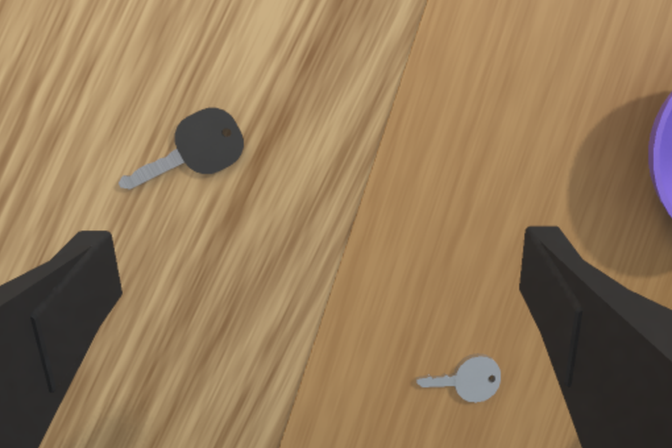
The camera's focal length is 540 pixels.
The key at 469,378 lies to the gripper's right.
Ignoring sideways offset, the key at 196,146 is ahead of the fingertips along the tool axis by 10.2 cm.
Aiming the tool tip at the spot at 430,91 without moving forward requires 4.3 cm to the right and 1.3 cm up.
The key at 196,146 lies to the gripper's left.
Depth-wise, along the approach, the key at 469,378 lies in front of the fingers by 9.3 cm.
Aligning the TCP with the spot at 112,187 requires a shift to the left.
The spot at 170,160 lies at roughly 23.0 cm from the camera.
